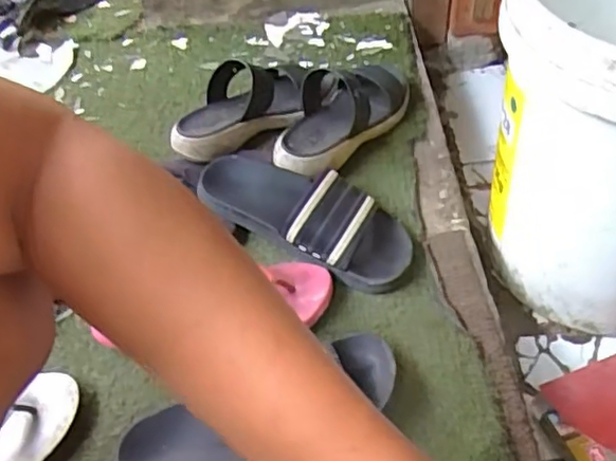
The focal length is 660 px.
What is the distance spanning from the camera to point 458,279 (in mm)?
705

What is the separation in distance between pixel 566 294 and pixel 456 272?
0.421 feet

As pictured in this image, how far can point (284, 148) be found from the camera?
2.661 ft

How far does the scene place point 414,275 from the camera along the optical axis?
0.72 meters

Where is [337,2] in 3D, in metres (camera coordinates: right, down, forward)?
(0.049, -0.388, 1.116)

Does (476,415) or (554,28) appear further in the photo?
(476,415)

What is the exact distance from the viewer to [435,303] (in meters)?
0.69

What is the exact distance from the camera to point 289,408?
0.26 metres

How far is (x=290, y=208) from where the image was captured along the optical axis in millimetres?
736

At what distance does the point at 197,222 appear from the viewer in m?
0.29

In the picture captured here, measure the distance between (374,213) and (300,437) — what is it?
0.48 meters

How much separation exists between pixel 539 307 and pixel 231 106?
48.9 cm

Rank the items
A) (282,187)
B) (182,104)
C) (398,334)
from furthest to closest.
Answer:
(182,104), (282,187), (398,334)

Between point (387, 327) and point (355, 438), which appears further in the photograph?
point (387, 327)

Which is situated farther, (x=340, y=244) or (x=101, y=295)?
(x=340, y=244)

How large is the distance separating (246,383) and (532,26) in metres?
0.44

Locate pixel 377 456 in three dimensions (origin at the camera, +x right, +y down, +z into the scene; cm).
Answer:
(2.7, 8.8, 25.5)

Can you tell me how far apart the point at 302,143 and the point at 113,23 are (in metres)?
0.64

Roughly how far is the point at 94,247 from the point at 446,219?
55.8cm

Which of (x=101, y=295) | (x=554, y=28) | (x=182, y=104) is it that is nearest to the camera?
(x=101, y=295)

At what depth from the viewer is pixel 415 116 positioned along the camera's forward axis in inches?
34.76

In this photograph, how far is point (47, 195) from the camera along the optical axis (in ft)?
0.90

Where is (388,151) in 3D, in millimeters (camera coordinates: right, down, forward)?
(106, -103, 859)
